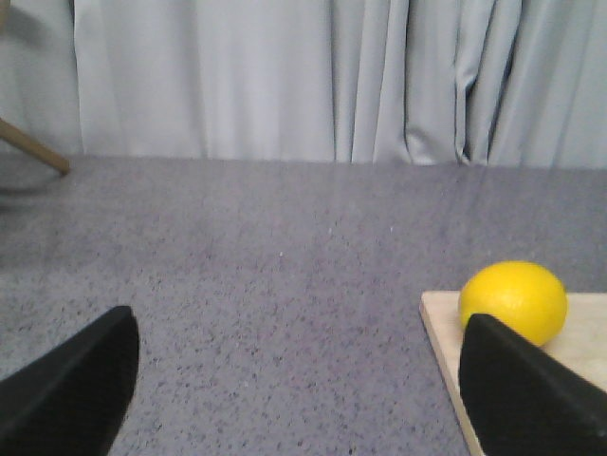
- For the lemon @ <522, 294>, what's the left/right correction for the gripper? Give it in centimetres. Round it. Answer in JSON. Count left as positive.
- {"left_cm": -16}
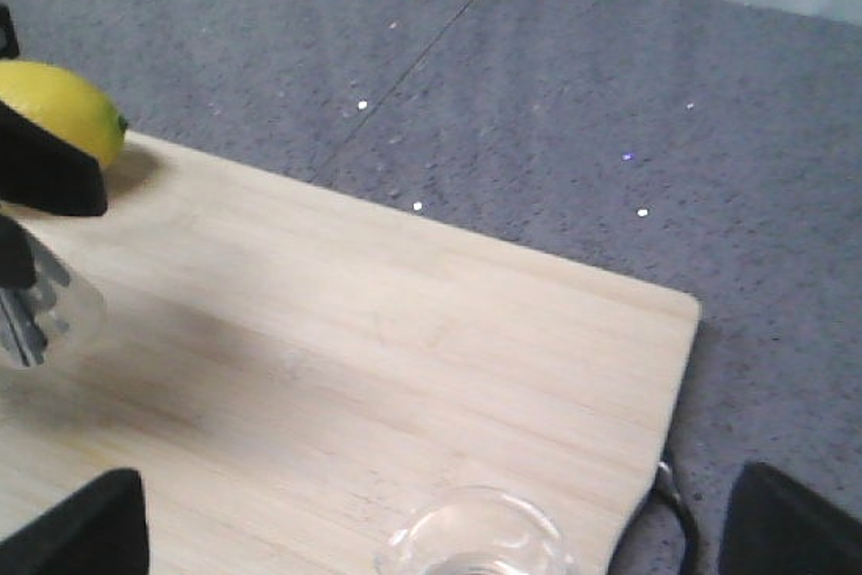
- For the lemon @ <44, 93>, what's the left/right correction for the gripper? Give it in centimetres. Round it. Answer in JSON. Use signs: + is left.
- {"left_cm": 18}
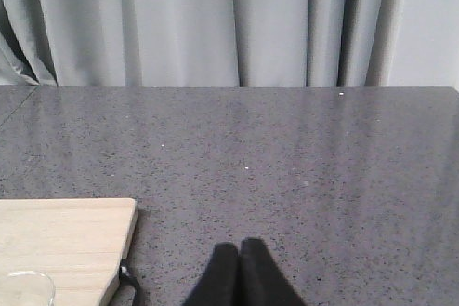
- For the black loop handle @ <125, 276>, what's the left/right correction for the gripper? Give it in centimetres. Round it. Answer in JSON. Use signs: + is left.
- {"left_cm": 9}
